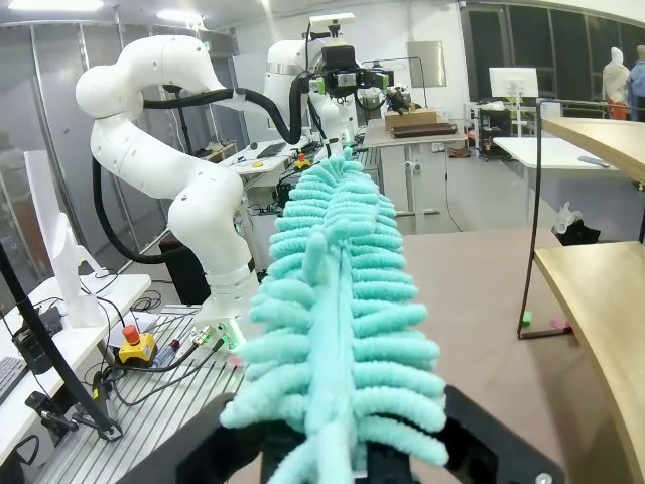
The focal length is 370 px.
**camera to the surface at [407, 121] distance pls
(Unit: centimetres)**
around 214.9 centimetres

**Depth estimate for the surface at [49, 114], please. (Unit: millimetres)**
around 2264 millimetres

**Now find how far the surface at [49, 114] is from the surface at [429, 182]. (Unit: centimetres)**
around 393.2 centimetres

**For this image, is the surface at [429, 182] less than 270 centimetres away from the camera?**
no

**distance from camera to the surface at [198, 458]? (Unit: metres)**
around 0.079 metres

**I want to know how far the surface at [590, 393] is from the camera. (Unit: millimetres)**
around 379 millimetres

